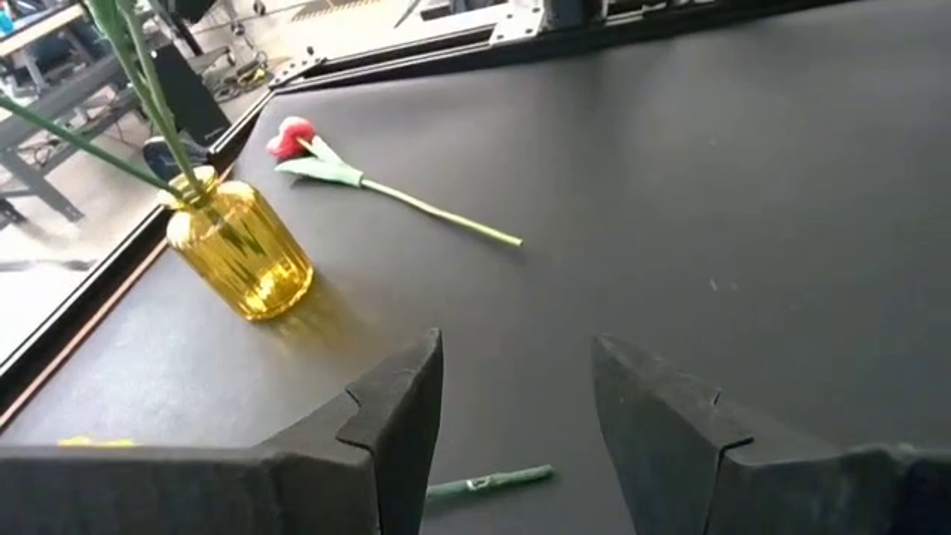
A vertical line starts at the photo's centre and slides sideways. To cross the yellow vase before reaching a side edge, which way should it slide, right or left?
left
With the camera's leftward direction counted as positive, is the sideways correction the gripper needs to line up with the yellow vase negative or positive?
positive
